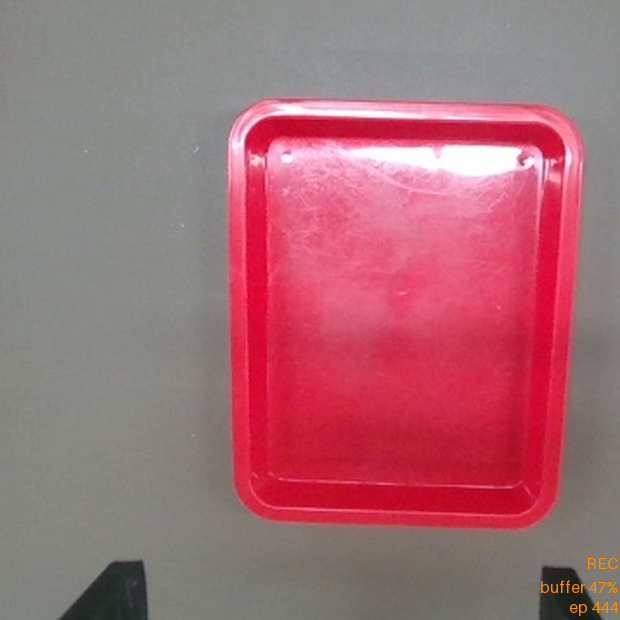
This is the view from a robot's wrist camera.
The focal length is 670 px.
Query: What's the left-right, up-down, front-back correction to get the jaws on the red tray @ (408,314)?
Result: Estimate: 0.026 m to the right, 0.033 m up and 0.391 m forward.
